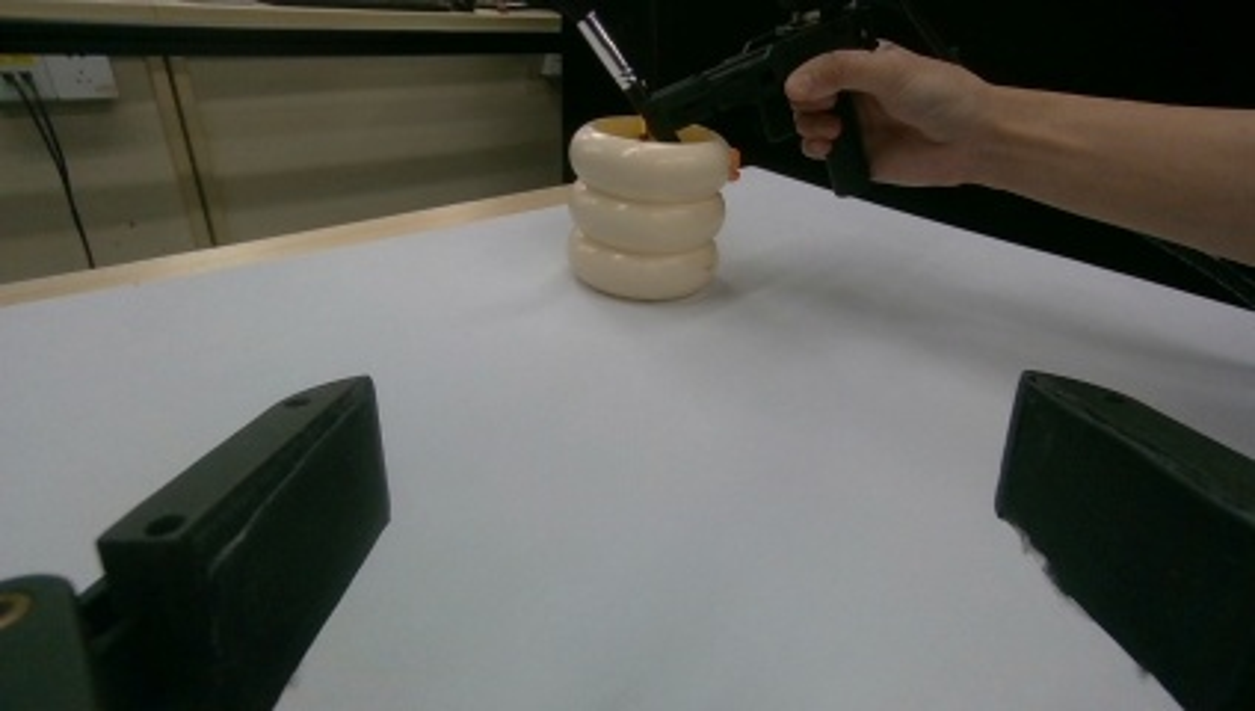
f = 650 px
For the cream ringed pot near (x=646, y=199), the width is ten centimetres.
